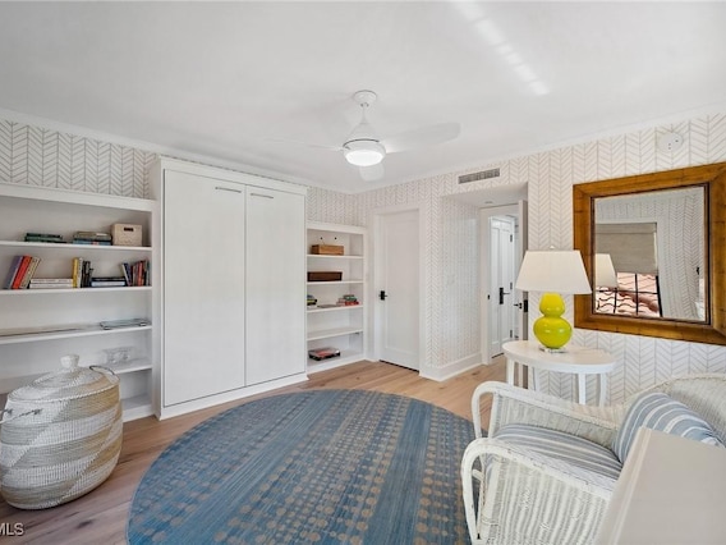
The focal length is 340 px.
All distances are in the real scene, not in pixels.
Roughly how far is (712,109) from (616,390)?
207cm

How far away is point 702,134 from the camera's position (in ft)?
8.05

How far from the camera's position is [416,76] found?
1.98m

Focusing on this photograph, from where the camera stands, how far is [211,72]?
1.90 m

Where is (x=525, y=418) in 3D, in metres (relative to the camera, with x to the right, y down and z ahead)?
(0.80, 0.72, 1.72)

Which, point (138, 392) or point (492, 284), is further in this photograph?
point (492, 284)

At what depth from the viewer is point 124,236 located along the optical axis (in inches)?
105

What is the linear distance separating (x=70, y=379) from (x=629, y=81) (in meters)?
3.68

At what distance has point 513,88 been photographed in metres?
2.15

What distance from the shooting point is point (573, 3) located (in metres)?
1.49

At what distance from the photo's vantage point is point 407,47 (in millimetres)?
1729

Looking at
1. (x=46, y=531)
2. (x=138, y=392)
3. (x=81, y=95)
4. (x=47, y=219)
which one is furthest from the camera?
(x=138, y=392)

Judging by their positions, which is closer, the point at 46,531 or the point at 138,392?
the point at 46,531

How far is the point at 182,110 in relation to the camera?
7.68 feet

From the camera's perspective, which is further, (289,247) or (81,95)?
(289,247)

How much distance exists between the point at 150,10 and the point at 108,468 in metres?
2.39

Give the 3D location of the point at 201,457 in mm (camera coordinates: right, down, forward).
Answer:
(-1069, 1215, 2182)

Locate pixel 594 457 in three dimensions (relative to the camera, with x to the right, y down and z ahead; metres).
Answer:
(0.92, 0.73, 1.41)

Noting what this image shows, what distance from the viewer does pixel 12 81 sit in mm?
1951

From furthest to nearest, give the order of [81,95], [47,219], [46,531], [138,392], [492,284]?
1. [492,284]
2. [138,392]
3. [47,219]
4. [81,95]
5. [46,531]

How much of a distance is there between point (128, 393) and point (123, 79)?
253cm

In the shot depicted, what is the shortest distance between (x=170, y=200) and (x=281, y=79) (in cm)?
146

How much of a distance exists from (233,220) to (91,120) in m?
1.26
